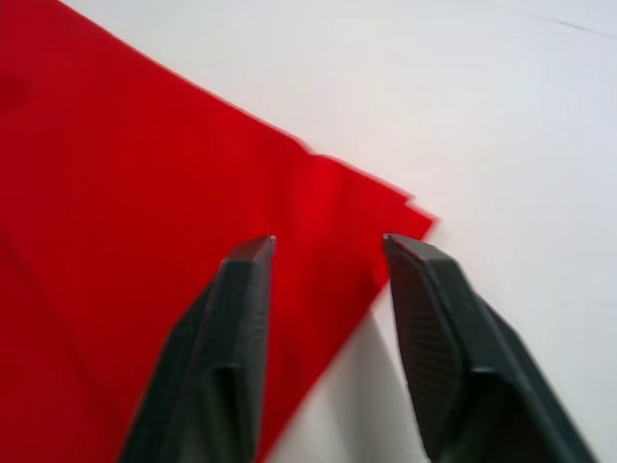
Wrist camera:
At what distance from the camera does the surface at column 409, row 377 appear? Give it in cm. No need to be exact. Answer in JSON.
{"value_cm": 8}
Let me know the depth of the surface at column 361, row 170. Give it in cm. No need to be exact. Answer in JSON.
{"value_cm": 14}
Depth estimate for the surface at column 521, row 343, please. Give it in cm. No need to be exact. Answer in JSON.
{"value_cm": 6}
